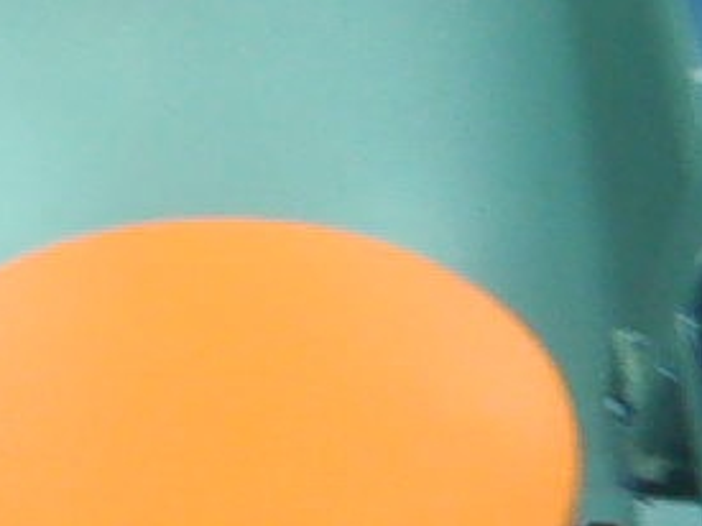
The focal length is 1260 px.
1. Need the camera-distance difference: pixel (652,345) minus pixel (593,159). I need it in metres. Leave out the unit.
-0.50
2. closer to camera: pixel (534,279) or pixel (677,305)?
pixel (677,305)
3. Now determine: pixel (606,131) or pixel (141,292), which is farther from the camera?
pixel (606,131)
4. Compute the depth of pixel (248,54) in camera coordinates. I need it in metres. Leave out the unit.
1.80
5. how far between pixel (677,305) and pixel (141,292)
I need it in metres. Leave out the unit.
1.08
